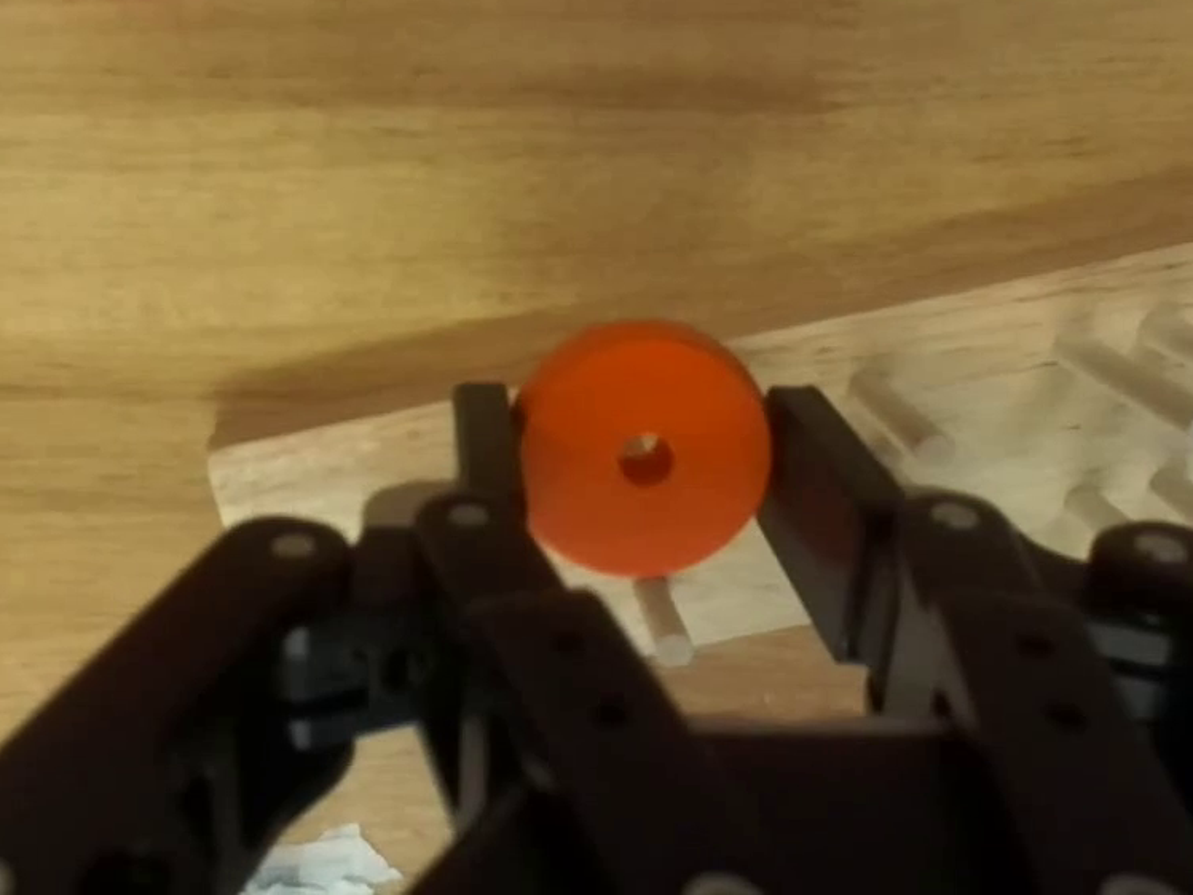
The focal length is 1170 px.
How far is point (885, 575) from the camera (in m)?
0.126
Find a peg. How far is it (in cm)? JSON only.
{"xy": [1096, 362], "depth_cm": 18.1}
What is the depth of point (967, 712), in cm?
9.0
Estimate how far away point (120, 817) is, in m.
0.084
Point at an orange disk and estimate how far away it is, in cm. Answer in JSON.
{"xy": [643, 413], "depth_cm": 15.7}
